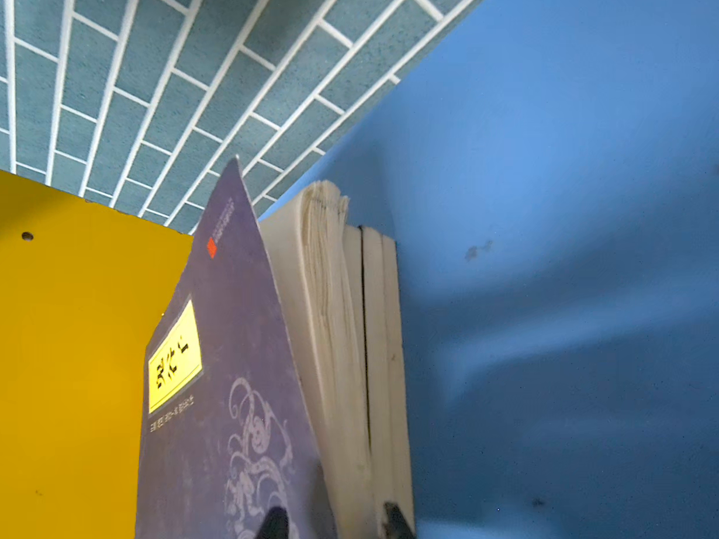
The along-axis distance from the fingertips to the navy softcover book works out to 1.6 inches.
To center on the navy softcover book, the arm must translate left.
